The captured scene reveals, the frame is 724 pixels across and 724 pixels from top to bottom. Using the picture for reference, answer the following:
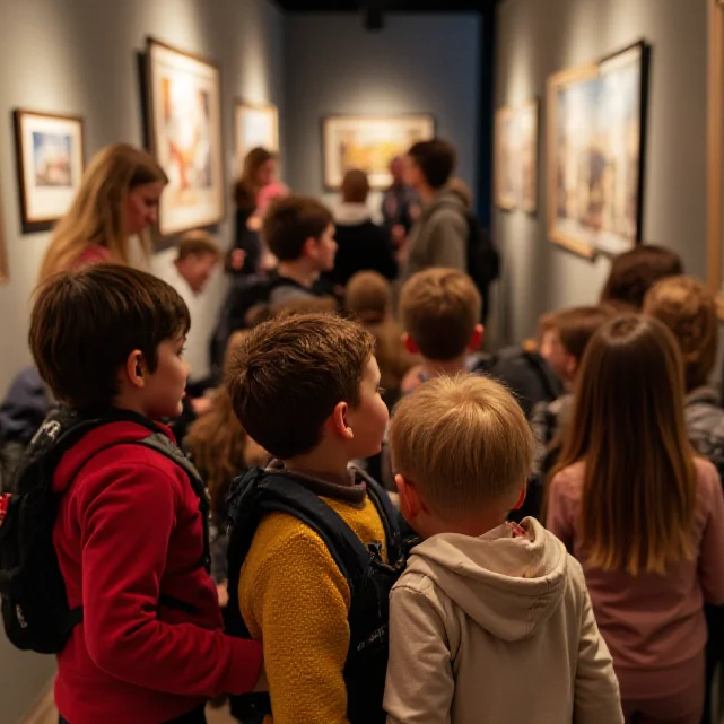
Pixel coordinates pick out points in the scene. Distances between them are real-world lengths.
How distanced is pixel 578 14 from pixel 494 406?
482cm

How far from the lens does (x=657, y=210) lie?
388cm

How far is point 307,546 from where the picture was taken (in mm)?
1369

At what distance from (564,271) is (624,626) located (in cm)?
420

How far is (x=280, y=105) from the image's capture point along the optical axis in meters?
10.8

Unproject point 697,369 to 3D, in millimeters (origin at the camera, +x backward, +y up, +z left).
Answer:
(-2598, -21, -896)

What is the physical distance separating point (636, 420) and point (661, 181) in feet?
6.87

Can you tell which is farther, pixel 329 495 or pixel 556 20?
pixel 556 20

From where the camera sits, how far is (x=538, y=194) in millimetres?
7276

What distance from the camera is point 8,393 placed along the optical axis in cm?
292

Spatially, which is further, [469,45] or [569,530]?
[469,45]

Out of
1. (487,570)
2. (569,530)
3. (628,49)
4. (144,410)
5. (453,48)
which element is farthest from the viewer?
(453,48)

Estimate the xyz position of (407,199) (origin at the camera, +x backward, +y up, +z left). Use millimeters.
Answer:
(-9927, 1644, -458)

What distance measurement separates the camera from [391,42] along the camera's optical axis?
1128cm

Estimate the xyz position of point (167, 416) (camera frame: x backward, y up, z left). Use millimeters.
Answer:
(-1744, -96, 342)

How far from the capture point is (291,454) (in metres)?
1.48

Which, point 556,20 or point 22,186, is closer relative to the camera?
point 22,186

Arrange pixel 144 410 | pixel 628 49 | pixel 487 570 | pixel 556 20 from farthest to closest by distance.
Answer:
1. pixel 556 20
2. pixel 628 49
3. pixel 144 410
4. pixel 487 570

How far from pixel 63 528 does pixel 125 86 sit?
350cm

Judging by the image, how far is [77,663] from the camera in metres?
1.66

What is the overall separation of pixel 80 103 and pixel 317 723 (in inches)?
128

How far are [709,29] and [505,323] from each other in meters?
6.26

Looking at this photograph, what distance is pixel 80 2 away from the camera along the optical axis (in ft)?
13.1
